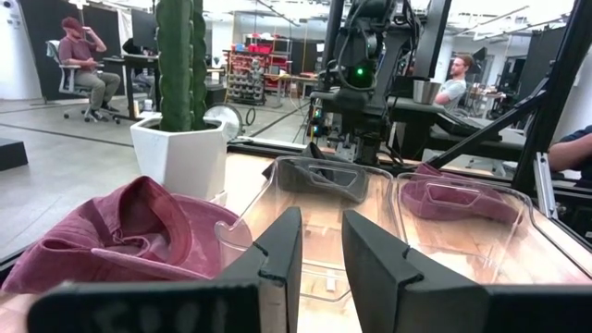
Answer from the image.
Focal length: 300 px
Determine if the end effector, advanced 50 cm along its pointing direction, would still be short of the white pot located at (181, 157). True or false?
false
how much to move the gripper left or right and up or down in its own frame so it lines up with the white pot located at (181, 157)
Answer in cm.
Shift 18.1 cm to the left and 7.7 cm down.
